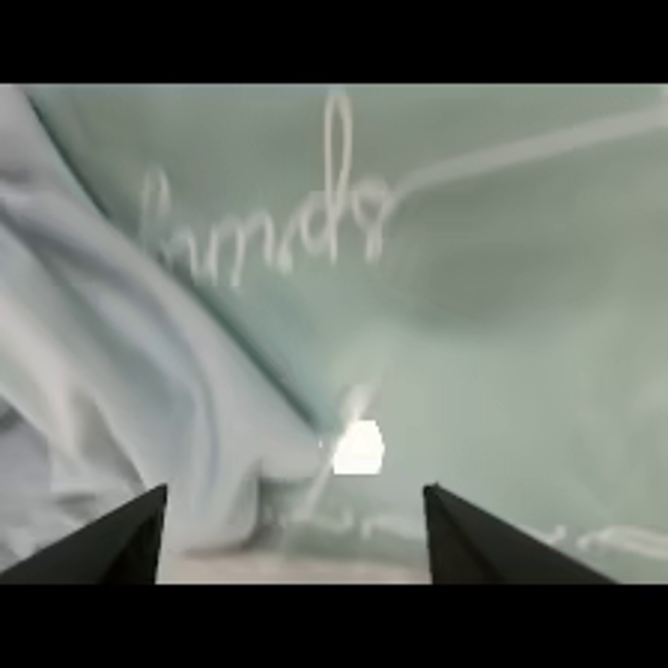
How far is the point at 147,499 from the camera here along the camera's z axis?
180 millimetres

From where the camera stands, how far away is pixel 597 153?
157 millimetres

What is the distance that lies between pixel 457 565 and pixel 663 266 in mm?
87

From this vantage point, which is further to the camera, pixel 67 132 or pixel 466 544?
pixel 67 132

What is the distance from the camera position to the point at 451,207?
7.10 inches

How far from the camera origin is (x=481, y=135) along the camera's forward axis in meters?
0.17

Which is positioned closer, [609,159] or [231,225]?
[609,159]

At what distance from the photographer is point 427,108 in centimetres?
17.1

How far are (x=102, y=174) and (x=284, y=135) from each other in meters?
0.07

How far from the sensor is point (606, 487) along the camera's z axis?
0.20m

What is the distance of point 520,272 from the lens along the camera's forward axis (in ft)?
0.59

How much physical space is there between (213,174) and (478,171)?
0.08 metres

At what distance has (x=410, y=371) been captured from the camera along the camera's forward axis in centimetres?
21.3

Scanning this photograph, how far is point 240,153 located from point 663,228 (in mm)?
115

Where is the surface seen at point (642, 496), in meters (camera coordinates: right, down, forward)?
(0.101, 0.036, 0.197)

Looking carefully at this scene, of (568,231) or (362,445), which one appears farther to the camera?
(362,445)

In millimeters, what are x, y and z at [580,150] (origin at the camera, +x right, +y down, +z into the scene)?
(67, -51, 159)

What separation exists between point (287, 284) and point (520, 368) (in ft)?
0.25

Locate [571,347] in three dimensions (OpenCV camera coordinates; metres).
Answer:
(0.076, -0.006, 0.184)

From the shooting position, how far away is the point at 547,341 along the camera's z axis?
0.19 metres
